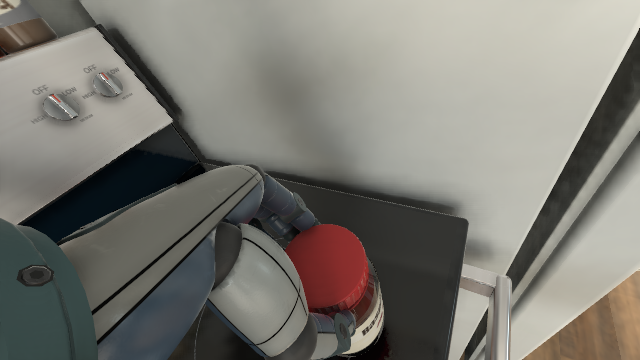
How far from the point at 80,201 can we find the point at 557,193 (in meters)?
0.697

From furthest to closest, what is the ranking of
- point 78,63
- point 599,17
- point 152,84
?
1. point 152,84
2. point 78,63
3. point 599,17

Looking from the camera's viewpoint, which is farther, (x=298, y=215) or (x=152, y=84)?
(x=152, y=84)

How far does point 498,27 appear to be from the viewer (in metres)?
0.182

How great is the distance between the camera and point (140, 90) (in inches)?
16.62

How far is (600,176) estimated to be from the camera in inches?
8.97

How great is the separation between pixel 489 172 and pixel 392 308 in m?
0.180

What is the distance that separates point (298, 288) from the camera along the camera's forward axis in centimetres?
8.9

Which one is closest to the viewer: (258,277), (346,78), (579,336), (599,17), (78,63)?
(258,277)

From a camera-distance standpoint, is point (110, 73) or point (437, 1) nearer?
point (437, 1)

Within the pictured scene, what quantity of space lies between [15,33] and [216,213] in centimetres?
48.8

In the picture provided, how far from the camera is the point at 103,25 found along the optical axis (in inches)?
16.50

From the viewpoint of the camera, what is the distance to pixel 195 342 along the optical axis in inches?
10.64

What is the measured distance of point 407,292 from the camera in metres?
0.251

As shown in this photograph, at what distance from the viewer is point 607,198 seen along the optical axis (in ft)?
0.754

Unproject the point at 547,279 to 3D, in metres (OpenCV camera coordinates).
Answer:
(0.318, 0.139, 0.338)

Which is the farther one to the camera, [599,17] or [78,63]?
[78,63]

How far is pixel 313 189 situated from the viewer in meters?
0.401

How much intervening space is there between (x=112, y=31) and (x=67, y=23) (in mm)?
79

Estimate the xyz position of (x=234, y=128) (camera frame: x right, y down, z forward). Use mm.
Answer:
(-159, -95, 448)

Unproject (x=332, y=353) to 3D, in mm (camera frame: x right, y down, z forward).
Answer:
(6, 80, 112)

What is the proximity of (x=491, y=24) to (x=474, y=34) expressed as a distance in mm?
12

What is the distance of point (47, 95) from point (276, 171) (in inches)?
13.50
